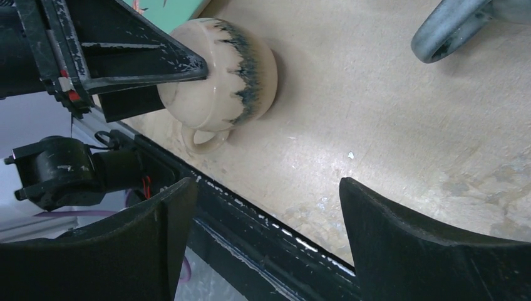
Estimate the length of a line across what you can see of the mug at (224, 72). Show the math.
Actual size ≈ 10.2 cm
Endpoints: (164, 105), (269, 48)
Size in the image = √((269 − 164)² + (105 − 48)²) = 119 px
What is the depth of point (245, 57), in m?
0.215
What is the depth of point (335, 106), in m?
0.242
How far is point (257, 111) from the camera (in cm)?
24.2
